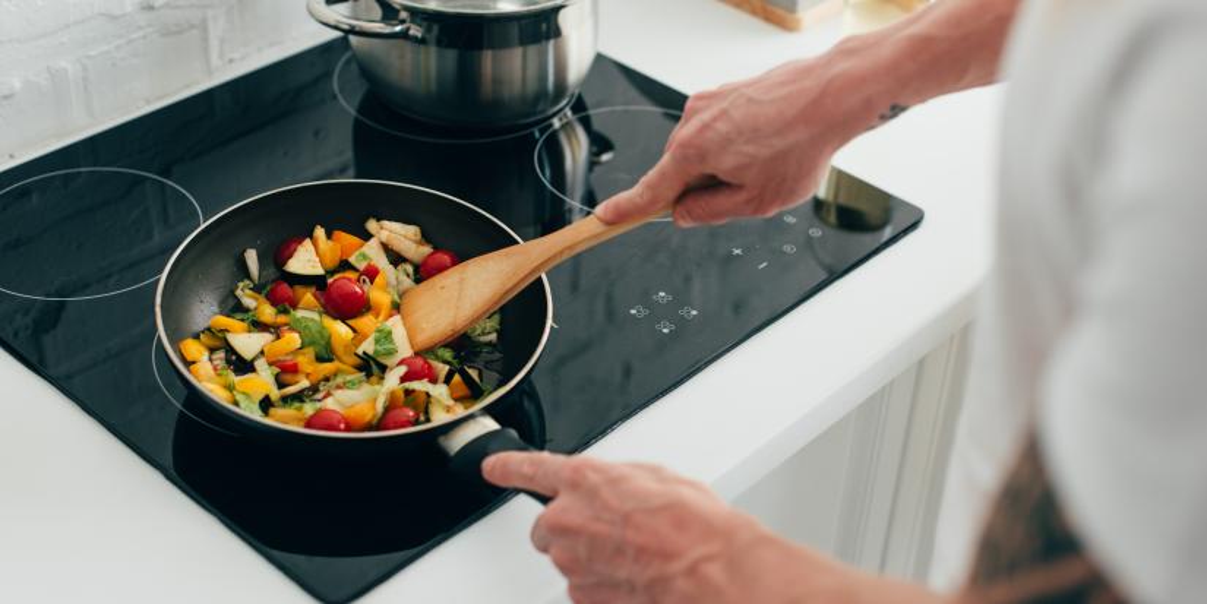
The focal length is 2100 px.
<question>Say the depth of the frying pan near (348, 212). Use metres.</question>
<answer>1.43</answer>
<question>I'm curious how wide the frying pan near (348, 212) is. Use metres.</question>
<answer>0.25</answer>
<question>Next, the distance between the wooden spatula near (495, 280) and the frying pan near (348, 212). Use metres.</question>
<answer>0.15</answer>
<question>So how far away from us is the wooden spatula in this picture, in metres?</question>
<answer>1.33</answer>
